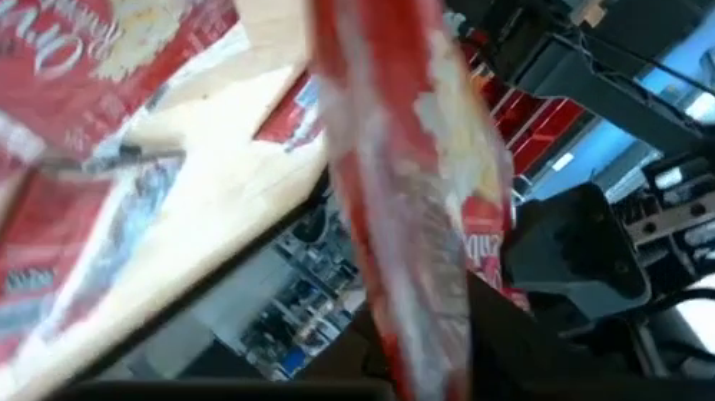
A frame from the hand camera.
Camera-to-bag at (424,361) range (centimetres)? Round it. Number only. 7
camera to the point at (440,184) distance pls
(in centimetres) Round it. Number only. 7
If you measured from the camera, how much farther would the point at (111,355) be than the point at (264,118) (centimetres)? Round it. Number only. 7
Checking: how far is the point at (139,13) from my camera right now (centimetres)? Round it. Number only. 18
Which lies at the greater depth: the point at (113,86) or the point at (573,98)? point at (573,98)
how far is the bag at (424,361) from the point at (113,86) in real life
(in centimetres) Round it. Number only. 19
